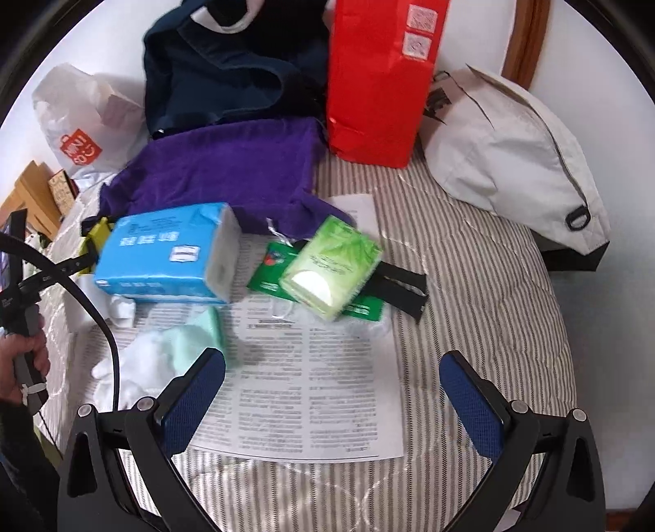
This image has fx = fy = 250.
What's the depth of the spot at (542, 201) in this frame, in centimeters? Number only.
19.5

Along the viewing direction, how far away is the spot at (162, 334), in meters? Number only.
0.182

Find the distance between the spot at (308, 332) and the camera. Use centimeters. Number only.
21.3

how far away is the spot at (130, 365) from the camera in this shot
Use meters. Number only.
0.163

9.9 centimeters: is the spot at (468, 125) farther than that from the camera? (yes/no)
Yes

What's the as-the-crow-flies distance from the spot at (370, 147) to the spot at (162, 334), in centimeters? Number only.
32.0

